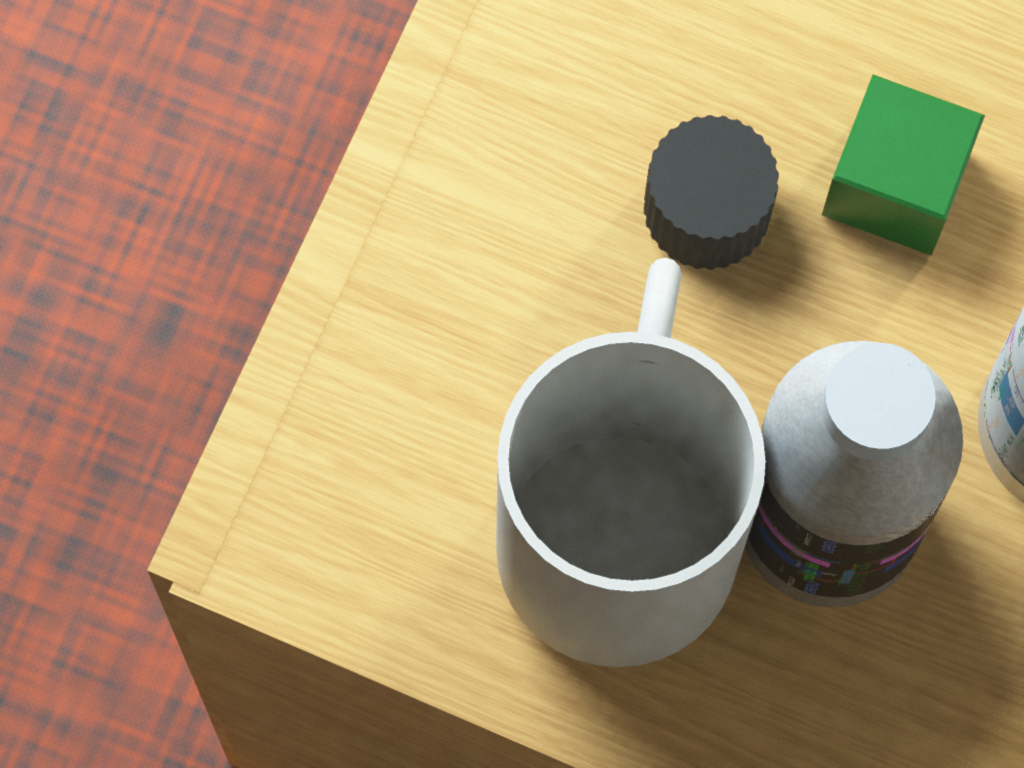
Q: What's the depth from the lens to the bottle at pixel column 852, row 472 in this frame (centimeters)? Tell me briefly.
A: About 95.8 cm.
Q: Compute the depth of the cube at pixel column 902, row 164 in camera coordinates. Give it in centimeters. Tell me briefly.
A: Approximately 107.1 cm.
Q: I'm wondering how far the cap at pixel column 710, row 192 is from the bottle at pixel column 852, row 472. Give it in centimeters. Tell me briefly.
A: It comes to 14.7 cm.
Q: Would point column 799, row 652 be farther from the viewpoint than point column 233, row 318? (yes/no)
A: no
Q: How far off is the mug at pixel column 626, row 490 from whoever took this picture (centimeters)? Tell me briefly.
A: Approximately 107.6 cm.
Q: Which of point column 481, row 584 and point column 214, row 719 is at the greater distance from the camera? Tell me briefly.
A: It's point column 214, row 719.
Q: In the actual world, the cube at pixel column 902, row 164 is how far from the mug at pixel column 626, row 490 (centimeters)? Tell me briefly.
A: Approximately 13.3 cm.
